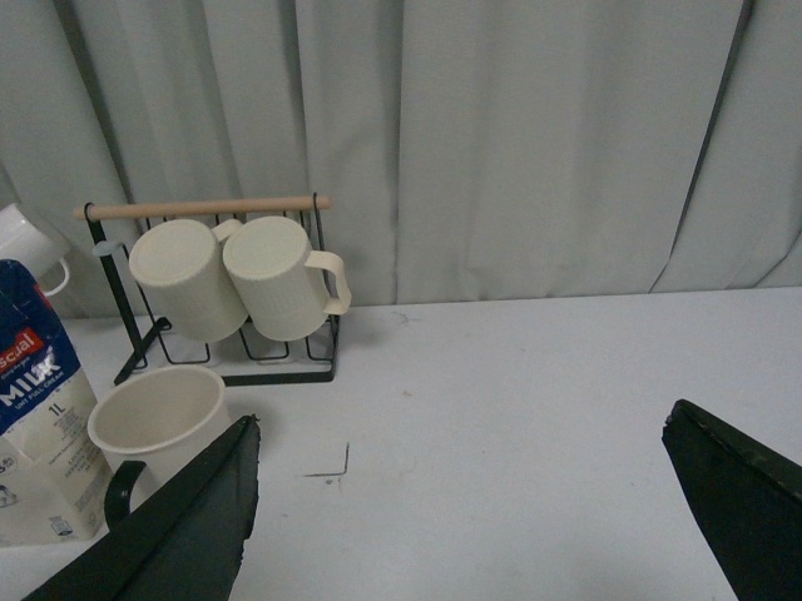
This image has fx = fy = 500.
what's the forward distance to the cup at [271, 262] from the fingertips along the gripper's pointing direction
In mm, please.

305 mm

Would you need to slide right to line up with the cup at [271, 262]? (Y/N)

N

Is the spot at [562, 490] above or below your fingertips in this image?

below

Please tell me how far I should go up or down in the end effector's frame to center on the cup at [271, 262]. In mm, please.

108 mm down

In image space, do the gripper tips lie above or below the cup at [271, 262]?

below

